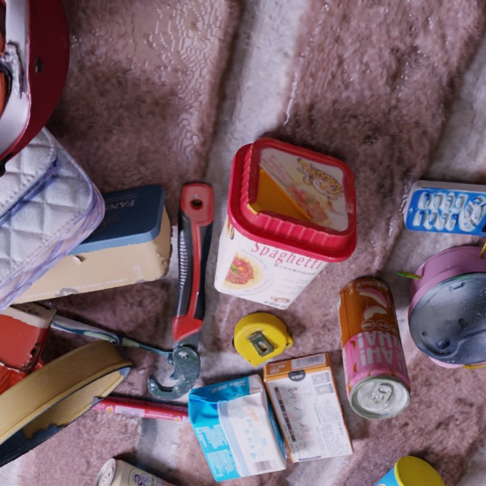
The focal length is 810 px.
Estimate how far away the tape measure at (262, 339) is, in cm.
87.2
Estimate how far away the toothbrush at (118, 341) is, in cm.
89.3
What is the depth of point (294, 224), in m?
0.679
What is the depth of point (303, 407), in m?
0.928
